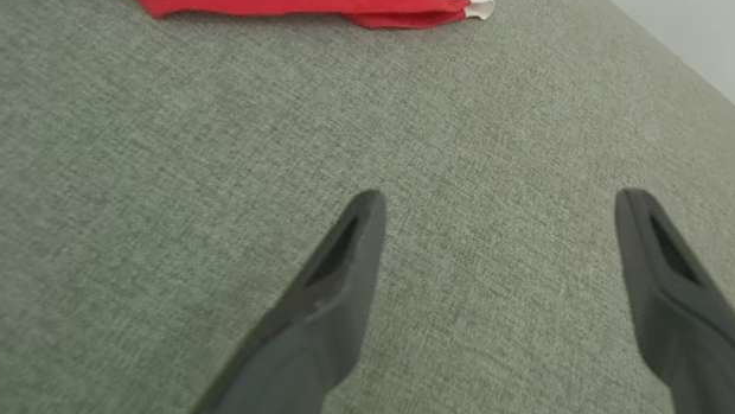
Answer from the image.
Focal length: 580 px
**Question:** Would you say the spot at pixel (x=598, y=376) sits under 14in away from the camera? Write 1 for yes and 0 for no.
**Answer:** 1

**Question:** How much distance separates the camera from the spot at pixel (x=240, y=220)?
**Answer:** Approx. 6in.

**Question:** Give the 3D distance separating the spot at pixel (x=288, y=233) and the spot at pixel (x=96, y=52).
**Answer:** Approx. 3in.

